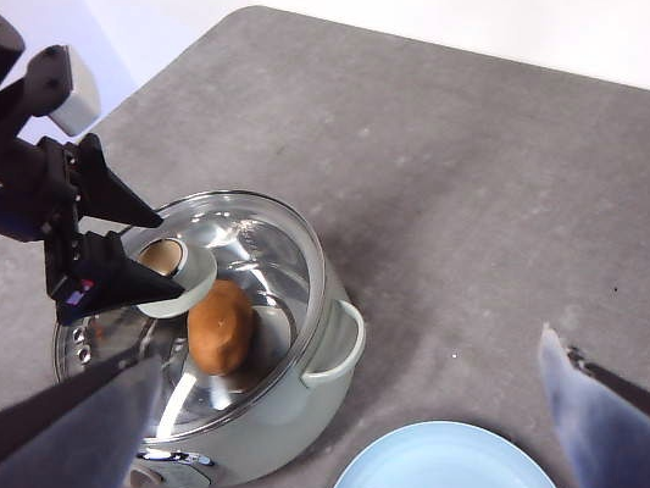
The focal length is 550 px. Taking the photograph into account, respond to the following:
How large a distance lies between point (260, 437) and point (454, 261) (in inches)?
10.80

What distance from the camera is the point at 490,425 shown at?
472mm

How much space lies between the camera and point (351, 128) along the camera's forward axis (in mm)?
746

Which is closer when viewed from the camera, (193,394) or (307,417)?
(307,417)

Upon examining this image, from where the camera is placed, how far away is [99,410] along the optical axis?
0.334 ft

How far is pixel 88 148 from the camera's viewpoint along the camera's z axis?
386mm

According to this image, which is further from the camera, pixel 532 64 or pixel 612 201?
pixel 532 64

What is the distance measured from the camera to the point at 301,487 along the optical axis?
484mm

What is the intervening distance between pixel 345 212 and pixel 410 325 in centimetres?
17.4

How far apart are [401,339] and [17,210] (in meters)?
0.349

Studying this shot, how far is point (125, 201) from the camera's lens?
410 millimetres

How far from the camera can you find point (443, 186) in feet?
2.112

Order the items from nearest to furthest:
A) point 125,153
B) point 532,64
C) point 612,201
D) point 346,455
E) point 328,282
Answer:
1. point 328,282
2. point 346,455
3. point 612,201
4. point 532,64
5. point 125,153

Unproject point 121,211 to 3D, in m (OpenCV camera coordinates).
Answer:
(-0.149, -0.024, 0.415)

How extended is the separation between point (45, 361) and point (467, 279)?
0.476 metres

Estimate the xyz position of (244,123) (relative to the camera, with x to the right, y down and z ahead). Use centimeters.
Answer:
(-11.7, -17.5, 80.9)

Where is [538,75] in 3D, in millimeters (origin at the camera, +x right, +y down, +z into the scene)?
(280, -222, 712)

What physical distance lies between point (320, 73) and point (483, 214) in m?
0.370

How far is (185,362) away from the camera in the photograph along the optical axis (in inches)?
22.01

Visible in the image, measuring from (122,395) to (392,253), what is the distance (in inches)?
20.11

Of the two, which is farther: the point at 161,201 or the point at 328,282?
the point at 161,201

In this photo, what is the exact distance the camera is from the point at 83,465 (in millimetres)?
98

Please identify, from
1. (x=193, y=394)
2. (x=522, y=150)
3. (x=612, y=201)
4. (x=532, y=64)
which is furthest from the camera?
(x=532, y=64)
